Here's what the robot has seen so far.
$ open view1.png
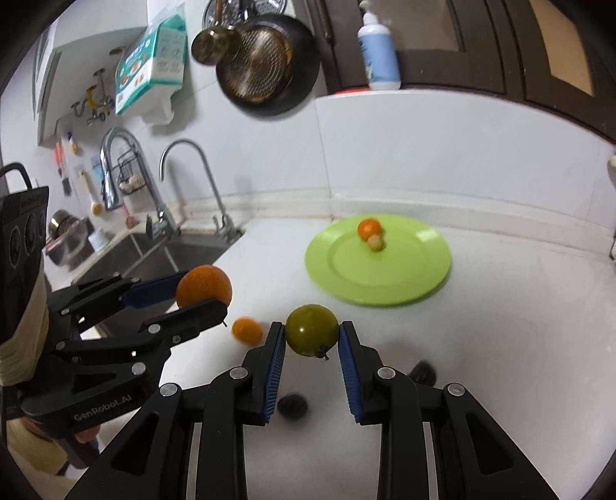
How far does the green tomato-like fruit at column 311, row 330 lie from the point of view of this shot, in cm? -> 10.4
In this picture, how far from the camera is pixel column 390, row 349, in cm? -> 23.1
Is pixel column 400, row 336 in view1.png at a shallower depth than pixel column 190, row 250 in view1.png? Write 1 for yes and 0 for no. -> 1
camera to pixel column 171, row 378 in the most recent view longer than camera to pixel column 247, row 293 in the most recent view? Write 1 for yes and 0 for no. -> 0
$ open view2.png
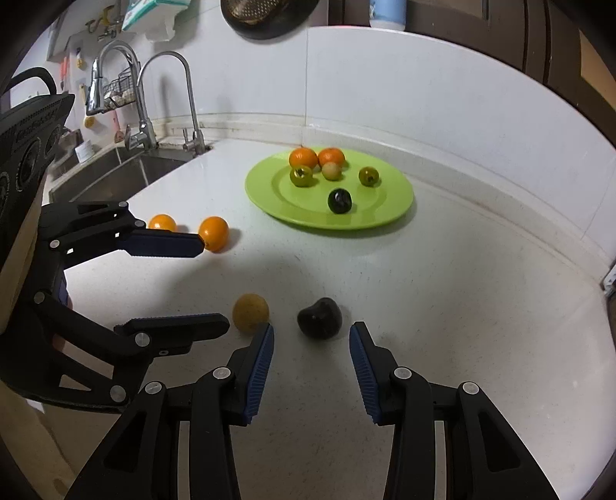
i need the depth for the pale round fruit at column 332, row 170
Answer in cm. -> 30.2
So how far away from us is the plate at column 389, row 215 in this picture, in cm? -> 24.1
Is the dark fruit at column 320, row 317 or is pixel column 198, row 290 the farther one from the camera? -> pixel column 198, row 290
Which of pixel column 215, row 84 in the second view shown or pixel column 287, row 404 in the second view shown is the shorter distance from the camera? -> pixel column 287, row 404 in the second view shown
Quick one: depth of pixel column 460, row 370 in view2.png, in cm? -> 14.6
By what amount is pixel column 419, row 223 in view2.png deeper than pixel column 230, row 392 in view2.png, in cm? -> 19.8
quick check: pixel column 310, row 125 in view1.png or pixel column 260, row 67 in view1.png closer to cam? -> pixel column 260, row 67 in view1.png
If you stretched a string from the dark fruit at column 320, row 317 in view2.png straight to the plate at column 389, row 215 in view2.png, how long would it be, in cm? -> 14.7
